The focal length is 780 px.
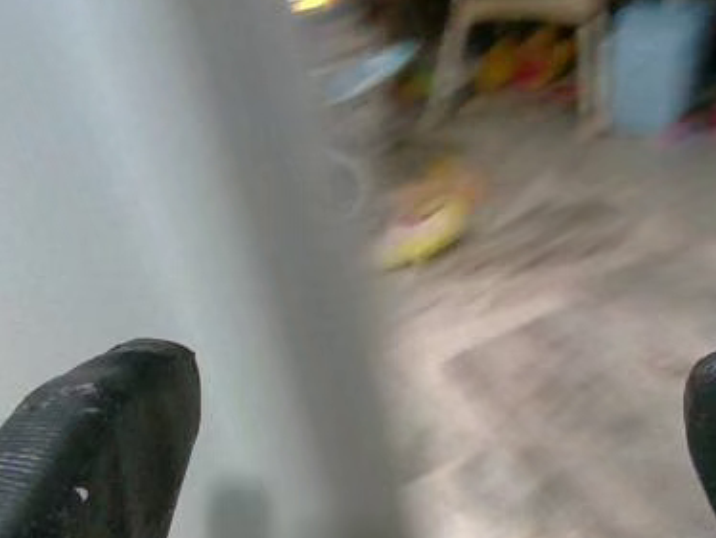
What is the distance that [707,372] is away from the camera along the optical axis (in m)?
0.09

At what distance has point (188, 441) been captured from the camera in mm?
93

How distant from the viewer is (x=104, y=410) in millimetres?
68

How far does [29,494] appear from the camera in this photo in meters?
0.07

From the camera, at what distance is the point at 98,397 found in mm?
70

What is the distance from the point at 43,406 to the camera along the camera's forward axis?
0.09 m

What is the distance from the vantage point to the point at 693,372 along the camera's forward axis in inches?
3.82

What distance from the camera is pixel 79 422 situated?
2.70 inches

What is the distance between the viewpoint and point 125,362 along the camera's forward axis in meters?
0.08
